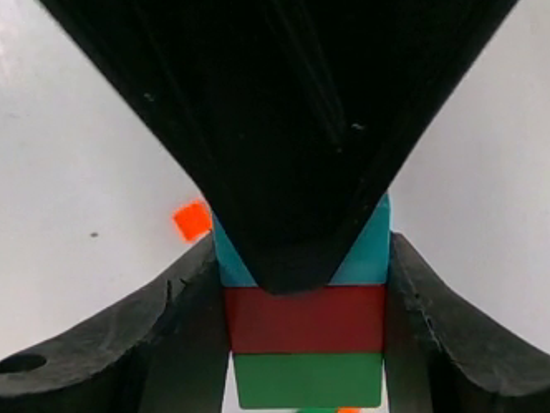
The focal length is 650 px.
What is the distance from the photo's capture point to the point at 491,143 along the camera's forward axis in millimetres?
352

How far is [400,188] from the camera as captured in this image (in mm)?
352

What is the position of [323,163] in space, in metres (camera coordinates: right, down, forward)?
(0.007, -0.006, 0.094)

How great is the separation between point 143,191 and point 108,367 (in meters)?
0.266

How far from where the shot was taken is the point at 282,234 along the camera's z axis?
0.106 metres

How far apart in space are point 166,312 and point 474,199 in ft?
0.951

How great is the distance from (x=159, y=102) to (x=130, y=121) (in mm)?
249

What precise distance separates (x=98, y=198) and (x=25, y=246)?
0.139ft

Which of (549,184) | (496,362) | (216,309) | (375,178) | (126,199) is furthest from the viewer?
(549,184)

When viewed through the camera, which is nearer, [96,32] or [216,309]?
[96,32]

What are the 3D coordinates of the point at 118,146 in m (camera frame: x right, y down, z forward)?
(-0.077, -0.030, 0.330)

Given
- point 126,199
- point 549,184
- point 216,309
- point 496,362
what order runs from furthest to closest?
point 549,184, point 126,199, point 216,309, point 496,362

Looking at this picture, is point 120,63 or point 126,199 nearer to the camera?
point 120,63

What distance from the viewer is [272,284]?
0.381ft

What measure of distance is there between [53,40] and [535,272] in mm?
289

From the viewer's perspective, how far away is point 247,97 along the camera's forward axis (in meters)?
0.086

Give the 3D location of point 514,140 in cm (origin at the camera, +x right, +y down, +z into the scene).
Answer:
(13.4, -3.7, 35.3)

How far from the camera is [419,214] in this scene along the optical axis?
0.356 m

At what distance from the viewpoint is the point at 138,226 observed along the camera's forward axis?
0.339 metres

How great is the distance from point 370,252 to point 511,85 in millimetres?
267

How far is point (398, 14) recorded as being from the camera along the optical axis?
0.248 feet

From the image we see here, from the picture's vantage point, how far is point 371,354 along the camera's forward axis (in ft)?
0.435

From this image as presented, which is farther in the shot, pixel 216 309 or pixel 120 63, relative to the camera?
pixel 216 309
